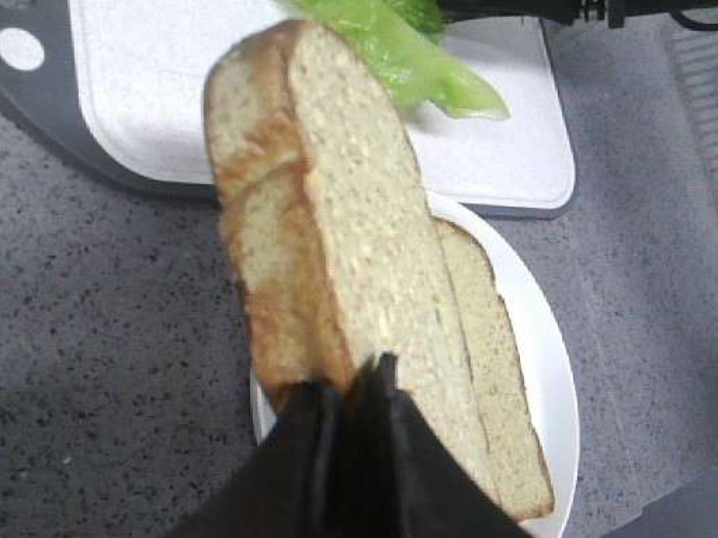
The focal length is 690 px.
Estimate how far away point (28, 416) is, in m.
0.214
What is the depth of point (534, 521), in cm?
31.8
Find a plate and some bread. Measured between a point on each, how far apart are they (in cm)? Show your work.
Plate: pixel (548, 381), depth ≈ 35.4 cm
Bread: pixel (514, 448), depth ≈ 30.1 cm
Offset in the image plane ≈ 3.6 cm
Depth offset = 35.4 − 30.1 = 5.3 cm
Distance = √(offset in the image plane² + depth offset²) = √(3.6² + 5.3²) = 6.4 cm
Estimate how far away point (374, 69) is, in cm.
33.3
